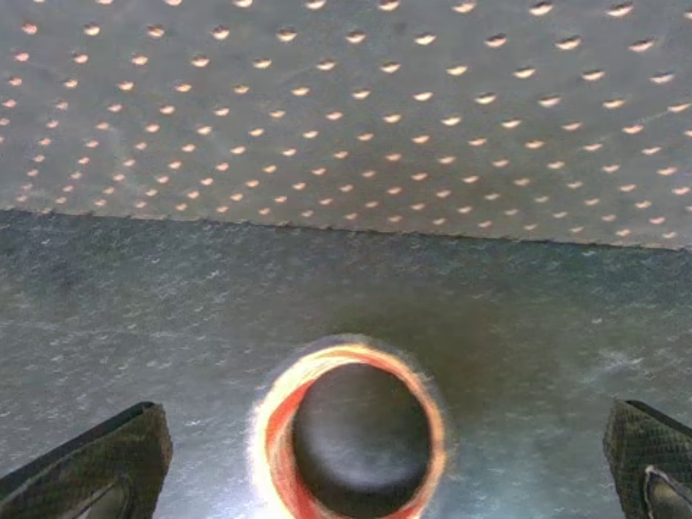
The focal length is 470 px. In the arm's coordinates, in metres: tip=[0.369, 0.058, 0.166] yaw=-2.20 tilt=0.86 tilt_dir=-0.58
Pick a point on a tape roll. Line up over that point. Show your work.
Tape roll: pixel (340, 351)
Where the gripper would land: (406, 429)
Offset right in the image ≈ -0.032 m
Offset up in the image ≈ 0.035 m
Image right, in the arm's axes = (cos(yaw), sin(yaw)) = (cos(-2.20), sin(-2.20)) = (-0.589, -0.808)
Image up, in the arm's axes = (-sin(yaw), cos(yaw)) = (0.808, -0.589)
Move = offset right × image right + offset up × image up = -0.032 × (-0.589, -0.808) + 0.035 × (0.808, -0.589) = (0.047, 0.005) m
New position = tip + move = (0.369, 0.058) + (0.047, 0.005) = (0.416, 0.063) m
Length of the move = √(0.047² + 0.005²) = 0.047 m
Lined up before the move (within 0.02 m)? 0.047 ≥ 0.02, so no
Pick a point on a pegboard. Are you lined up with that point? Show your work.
Pegboard: pixel (594, 121)
Where the gripper would land: (406, 429)
Offset right in the image ≈ 0.081 m
Offset up in the image ≈ 0.121 m
Image right, in the arm's axes = (cos(yaw), sin(yaw)) = (cos(-2.20), sin(-2.20)) = (-0.589, -0.808)
Image up, in the arm's axes = (-sin(yaw), cos(yaw)) = (0.808, -0.589)
Move = offset right × image right + offset up × image up = 0.081 × (-0.589, -0.808) + 0.121 × (0.808, -0.589) = (0.050, -0.137) m
New position = tip + move = (0.369, 0.058) + (0.050, -0.137) = (0.419, -0.079) m
Length of the move = √(0.050² + (-0.137)²) = 0.146 m
Lined up (within 0.02 m)? 0.146 ≥ 0.02, so no
